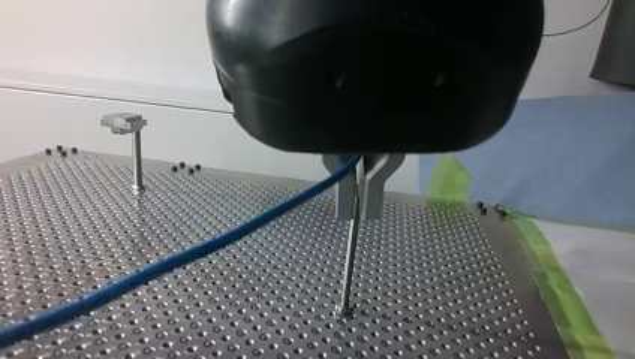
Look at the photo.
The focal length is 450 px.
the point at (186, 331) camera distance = 0.376 meters.
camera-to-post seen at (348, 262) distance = 0.409 meters.
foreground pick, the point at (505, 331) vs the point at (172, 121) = The point at (505, 331).
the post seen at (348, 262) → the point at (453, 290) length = 0.145 meters.
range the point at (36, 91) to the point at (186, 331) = 1.263 meters.
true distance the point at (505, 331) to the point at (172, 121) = 1.105 meters.
